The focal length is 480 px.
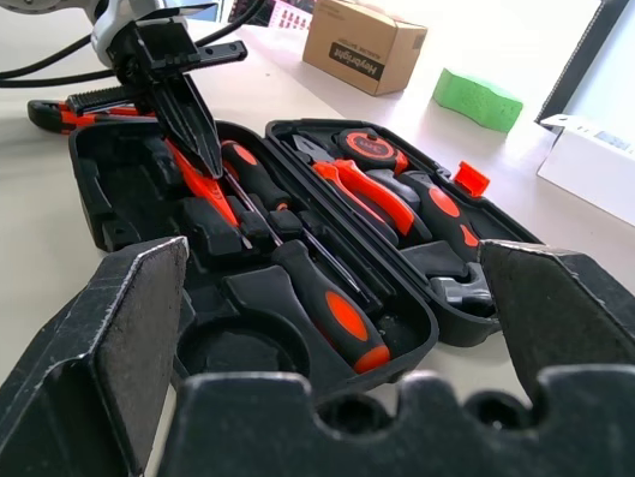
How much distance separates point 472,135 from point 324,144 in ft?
1.026

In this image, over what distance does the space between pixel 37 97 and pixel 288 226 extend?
10.22 inches

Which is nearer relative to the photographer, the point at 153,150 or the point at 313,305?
the point at 313,305

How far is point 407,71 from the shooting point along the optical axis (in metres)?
0.732

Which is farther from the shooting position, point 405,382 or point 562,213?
point 562,213

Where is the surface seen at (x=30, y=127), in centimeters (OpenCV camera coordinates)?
(-21.7, -8.4, 34.9)

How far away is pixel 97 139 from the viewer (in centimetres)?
31.1

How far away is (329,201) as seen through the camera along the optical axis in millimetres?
333

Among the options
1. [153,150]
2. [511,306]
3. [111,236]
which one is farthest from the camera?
[153,150]

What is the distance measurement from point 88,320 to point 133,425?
1.7 cm

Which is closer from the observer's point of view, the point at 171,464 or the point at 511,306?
the point at 171,464

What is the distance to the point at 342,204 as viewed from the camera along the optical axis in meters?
0.330

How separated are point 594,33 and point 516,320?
84.7 cm

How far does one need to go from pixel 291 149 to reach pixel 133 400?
0.324 meters

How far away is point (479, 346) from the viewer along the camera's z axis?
11.01 inches

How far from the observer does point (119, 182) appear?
0.306 meters

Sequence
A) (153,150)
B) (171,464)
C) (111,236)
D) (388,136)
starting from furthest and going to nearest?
(388,136) → (153,150) → (111,236) → (171,464)

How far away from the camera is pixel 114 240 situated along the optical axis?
0.240m

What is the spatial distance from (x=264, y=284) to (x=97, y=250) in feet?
0.326

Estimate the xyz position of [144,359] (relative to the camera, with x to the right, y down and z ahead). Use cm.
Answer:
(-2.7, 1.9, 7.2)

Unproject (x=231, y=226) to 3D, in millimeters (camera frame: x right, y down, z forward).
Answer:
(-52, -8, 285)

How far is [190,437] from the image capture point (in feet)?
0.153

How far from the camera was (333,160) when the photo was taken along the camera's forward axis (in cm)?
40.0
